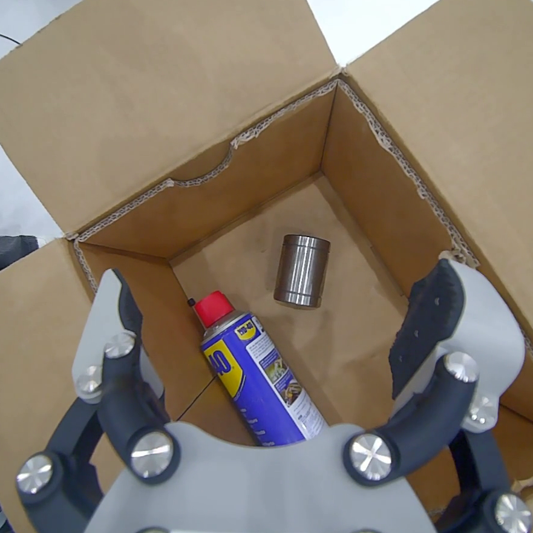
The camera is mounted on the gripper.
Q: Give me a length estimate for the metal cylinder.
A: 74 mm.
Q: If I drew a straight line from the spray can seen at (260, 377) to the metal cylinder seen at (302, 271), how long would it be?
A: 108 mm.
Q: 20 mm wide hole, the metal cylinder pass or not
(yes/no)
A: No.
